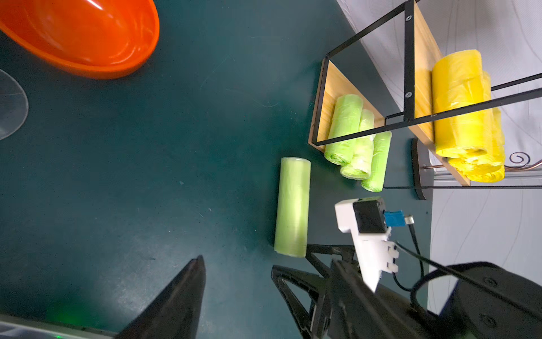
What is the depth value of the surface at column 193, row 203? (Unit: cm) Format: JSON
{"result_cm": 24.1}
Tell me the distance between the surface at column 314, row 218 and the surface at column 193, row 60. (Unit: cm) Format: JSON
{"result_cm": 31.5}
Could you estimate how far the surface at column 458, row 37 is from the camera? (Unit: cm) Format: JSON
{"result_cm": 46.7}
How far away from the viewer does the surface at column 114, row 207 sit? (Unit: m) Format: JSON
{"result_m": 0.197}
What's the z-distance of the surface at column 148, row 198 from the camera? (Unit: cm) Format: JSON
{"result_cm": 21.5}
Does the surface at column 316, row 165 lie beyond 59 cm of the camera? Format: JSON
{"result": false}
